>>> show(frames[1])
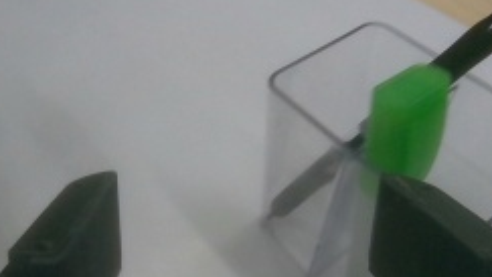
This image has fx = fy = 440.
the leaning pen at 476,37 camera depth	15.7 cm.
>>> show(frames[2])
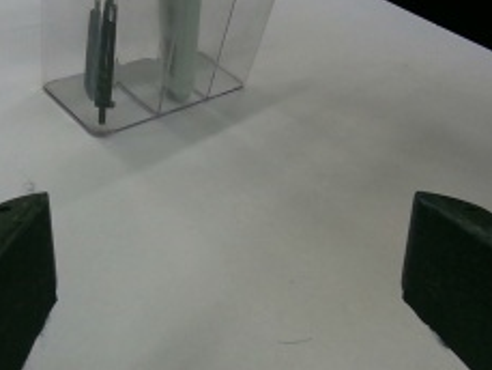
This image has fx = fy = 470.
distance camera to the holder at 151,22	21.8 cm.
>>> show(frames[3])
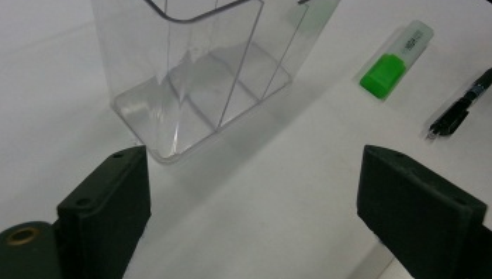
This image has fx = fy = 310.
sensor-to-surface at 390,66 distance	26.1 cm.
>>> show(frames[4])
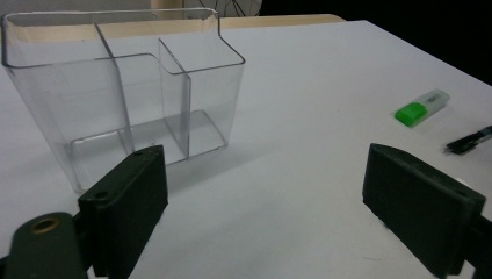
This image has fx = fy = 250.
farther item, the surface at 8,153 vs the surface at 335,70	The surface at 335,70.
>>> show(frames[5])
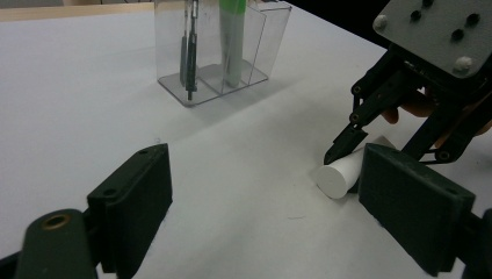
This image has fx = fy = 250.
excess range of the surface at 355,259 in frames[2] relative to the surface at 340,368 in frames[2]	4.8 cm.
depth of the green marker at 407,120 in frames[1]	13.7 cm.
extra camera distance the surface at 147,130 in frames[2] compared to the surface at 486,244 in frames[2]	17.9 cm.
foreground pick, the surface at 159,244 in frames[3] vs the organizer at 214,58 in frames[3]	The organizer at 214,58 in frames[3].
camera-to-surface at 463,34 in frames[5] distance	12.4 cm.
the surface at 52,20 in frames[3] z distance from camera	21.2 cm.
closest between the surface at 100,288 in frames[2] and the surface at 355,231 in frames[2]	The surface at 100,288 in frames[2].
